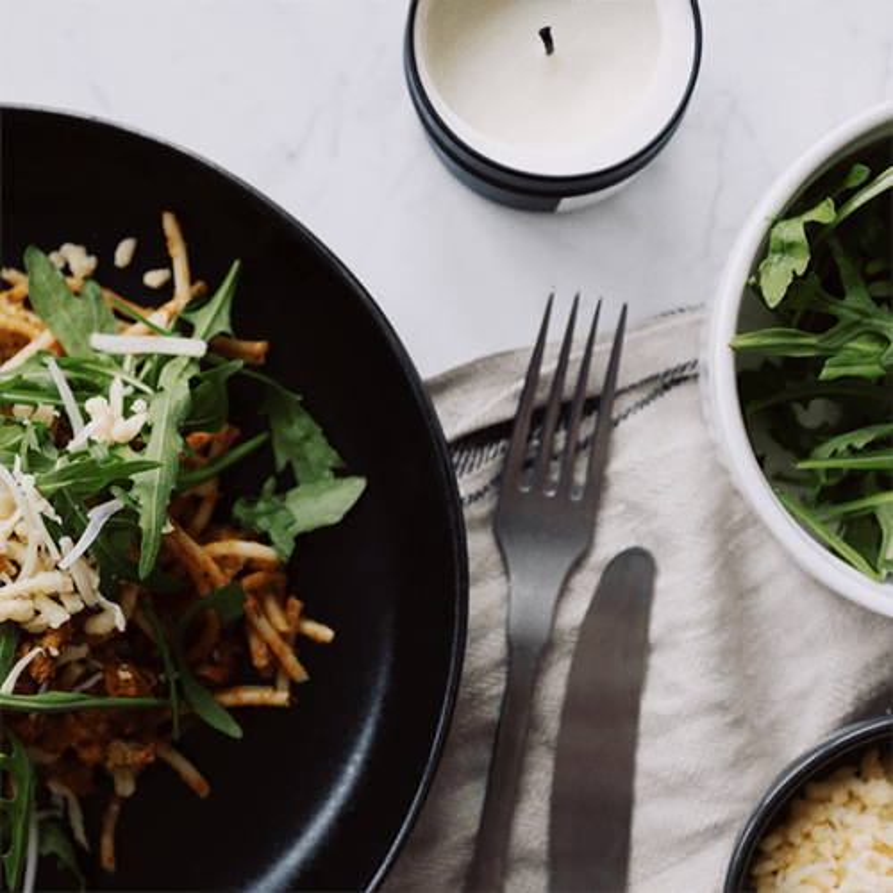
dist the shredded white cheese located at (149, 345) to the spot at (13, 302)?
They're about 4.1 centimetres apart.
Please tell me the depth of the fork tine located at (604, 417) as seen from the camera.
About 32.3 centimetres from the camera.
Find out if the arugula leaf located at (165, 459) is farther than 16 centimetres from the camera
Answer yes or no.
Yes.
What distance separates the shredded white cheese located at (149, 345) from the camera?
Looks like 29.3 centimetres.
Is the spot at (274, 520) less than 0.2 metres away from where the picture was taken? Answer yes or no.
No.
